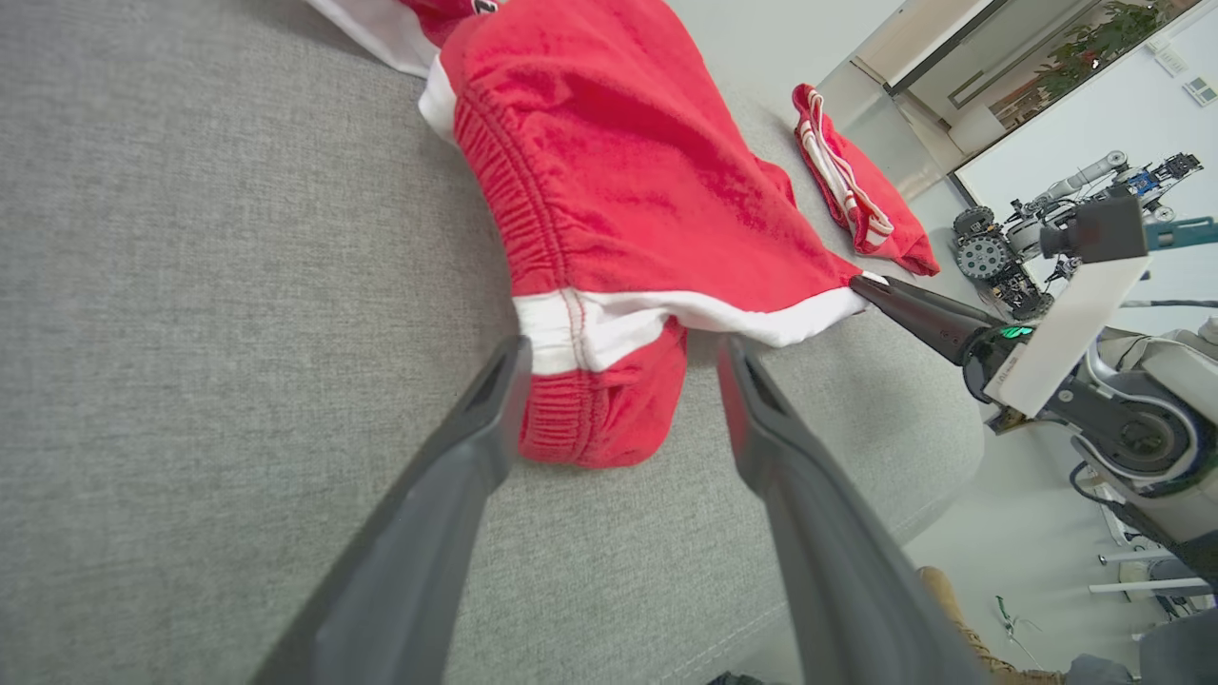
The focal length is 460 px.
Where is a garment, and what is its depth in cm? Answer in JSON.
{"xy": [869, 207], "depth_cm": 38.9}
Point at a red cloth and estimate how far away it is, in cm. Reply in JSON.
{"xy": [539, 87], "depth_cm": 13.2}
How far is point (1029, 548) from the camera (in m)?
1.472
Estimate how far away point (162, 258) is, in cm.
11.6
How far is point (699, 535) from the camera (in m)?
0.189
